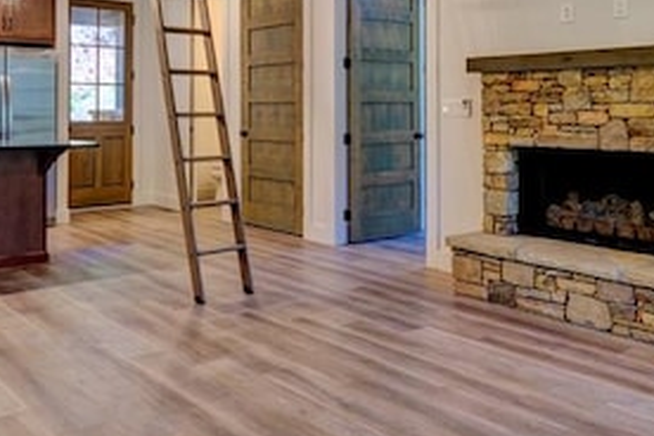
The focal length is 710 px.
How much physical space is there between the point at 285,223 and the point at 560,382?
348 cm

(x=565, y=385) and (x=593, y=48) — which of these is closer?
(x=565, y=385)

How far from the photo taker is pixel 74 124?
24.7 feet

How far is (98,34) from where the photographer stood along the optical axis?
7.60m

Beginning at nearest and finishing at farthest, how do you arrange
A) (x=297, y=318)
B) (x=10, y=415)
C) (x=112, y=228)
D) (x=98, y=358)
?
(x=10, y=415)
(x=98, y=358)
(x=297, y=318)
(x=112, y=228)

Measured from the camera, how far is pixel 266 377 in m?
3.20

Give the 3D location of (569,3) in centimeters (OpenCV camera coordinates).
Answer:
(145, -133, 446)

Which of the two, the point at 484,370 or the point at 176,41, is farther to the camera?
the point at 176,41

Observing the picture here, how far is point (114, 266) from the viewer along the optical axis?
5.10 metres

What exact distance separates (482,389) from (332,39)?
3.46 m

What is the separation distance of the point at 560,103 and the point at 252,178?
317cm

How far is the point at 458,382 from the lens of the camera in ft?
10.8

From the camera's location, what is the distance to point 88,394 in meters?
2.92

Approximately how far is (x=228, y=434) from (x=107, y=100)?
5925 mm

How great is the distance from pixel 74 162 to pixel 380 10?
12.0 feet

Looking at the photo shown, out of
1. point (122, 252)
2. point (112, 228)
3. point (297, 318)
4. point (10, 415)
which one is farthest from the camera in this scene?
point (112, 228)

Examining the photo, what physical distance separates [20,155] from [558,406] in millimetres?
3689

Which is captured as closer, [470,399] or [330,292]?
[470,399]

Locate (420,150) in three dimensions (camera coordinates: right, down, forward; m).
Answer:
(0.82, -0.65, 6.71)

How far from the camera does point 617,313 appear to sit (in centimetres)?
400

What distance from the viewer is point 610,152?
4441 mm

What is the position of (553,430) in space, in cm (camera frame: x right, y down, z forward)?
(79, 74, 287)

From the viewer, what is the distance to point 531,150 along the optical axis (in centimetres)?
480
